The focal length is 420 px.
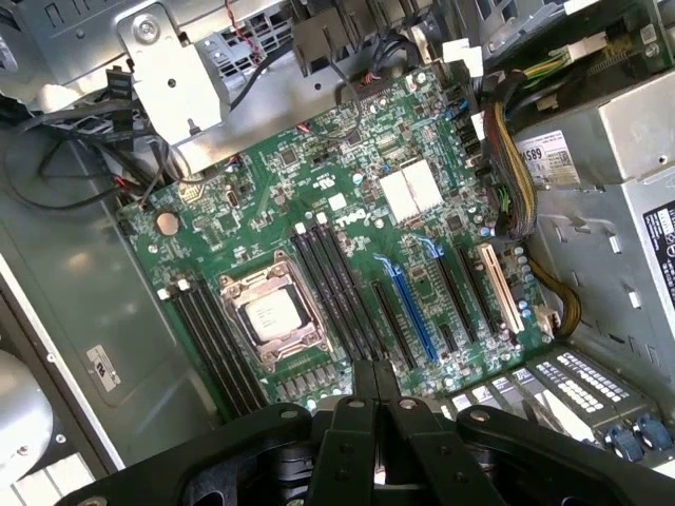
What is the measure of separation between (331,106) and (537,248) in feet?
0.72

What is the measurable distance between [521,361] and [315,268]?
212 millimetres

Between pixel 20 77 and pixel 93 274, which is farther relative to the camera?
pixel 93 274

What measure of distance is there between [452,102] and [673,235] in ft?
0.64

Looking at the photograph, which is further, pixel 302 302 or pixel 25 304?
pixel 302 302

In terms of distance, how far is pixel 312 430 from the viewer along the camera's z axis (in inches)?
4.14

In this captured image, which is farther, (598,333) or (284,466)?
(598,333)

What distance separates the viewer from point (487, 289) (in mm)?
377

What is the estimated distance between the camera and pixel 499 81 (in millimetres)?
313

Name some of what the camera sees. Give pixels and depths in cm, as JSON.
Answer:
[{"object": "cpu cover", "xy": [299, 343], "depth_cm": 38.1}]

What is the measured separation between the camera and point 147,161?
381 mm

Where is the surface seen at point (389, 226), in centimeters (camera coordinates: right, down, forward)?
(4.7, -2.8, 37.0)

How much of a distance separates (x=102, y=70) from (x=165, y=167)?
89mm

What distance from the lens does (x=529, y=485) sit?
90mm

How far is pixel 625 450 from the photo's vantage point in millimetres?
276

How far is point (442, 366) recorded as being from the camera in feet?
1.28

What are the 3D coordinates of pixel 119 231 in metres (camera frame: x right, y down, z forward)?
(-0.193, -0.023, 0.366)

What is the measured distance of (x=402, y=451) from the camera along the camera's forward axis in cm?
9.4
